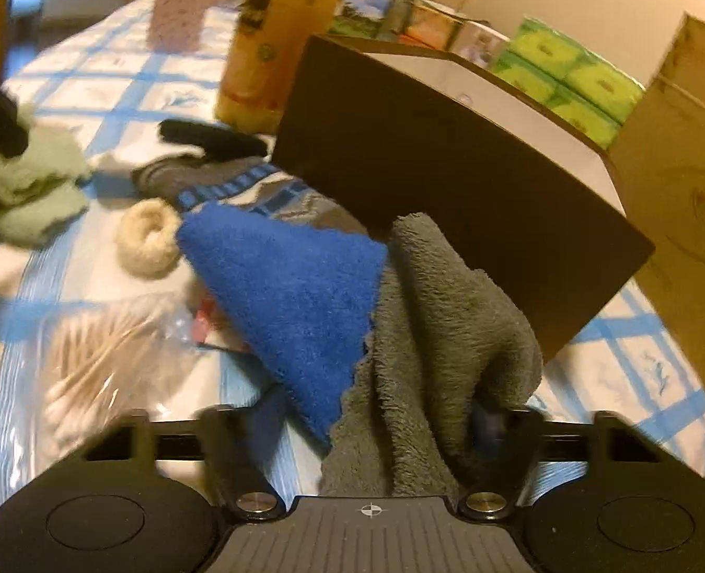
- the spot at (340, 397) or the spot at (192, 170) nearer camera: The spot at (340, 397)
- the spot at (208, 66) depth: 411 mm
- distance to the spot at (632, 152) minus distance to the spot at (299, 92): 206 mm
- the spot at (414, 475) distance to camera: 113 mm
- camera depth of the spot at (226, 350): 164 mm
